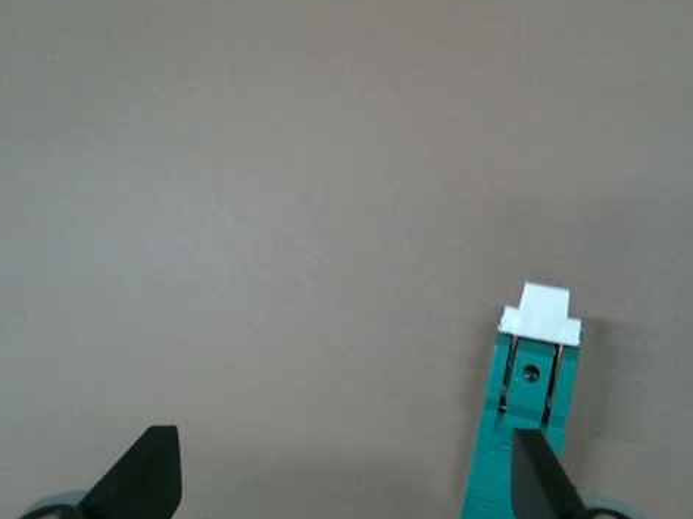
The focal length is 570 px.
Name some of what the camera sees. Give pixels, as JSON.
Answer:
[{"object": "load switch", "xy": [531, 418]}]

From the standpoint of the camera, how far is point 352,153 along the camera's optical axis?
0.383 m

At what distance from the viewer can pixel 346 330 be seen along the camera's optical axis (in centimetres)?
36.0

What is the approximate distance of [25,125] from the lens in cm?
48.3

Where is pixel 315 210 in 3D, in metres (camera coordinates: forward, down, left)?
(0.383, -0.033, 0.020)

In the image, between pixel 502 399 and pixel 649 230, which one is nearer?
pixel 502 399

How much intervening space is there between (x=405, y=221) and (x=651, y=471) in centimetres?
19.6

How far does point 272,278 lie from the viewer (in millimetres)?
383

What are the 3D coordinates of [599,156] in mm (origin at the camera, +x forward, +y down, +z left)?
(331, -62, -152)

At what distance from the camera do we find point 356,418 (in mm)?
347

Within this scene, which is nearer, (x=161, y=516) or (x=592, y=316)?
(x=161, y=516)

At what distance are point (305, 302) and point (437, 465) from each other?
129mm

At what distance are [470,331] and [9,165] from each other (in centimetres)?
39.6

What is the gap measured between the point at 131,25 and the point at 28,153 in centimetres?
13.4

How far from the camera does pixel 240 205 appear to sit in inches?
15.84

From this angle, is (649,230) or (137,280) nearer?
(649,230)

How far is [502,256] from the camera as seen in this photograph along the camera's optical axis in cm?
33.8

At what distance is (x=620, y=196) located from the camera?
32.3 cm
